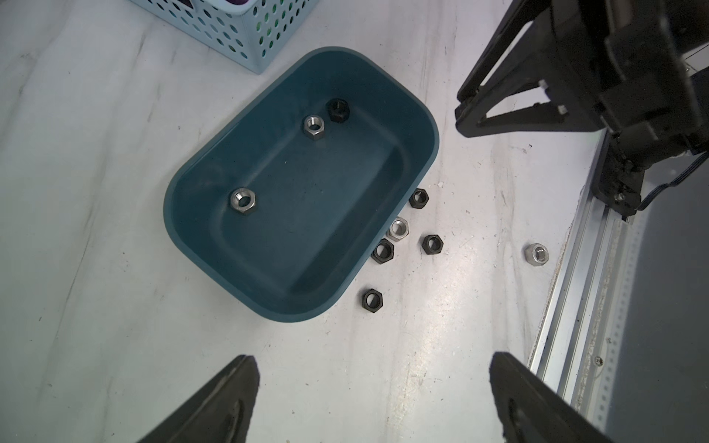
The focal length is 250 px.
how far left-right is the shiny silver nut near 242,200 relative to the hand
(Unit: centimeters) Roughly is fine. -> 13cm to the left
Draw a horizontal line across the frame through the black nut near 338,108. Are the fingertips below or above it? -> below
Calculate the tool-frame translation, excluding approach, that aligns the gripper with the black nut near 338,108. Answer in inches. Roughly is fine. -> 1in to the left and 3in up
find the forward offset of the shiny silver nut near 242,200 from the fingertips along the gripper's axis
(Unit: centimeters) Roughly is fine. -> 18cm
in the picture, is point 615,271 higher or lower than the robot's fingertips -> higher
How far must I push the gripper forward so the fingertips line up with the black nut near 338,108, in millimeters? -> 267mm
